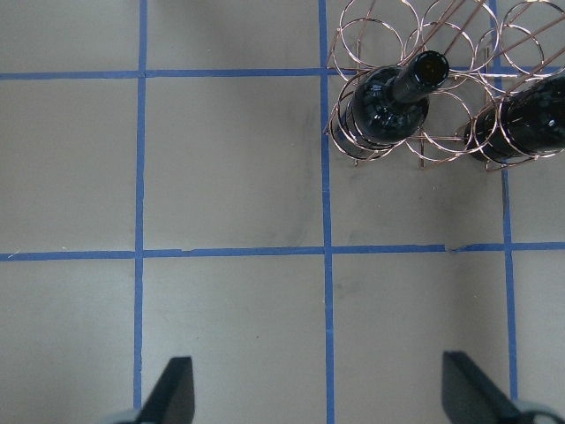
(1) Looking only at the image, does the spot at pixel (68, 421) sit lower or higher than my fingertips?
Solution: lower
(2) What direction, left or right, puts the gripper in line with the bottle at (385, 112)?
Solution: right
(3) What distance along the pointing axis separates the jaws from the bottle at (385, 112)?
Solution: 8.5 in
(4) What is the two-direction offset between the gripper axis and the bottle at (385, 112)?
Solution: 3.0 in to the right, 5.0 in up
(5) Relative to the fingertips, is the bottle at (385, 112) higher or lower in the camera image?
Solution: higher
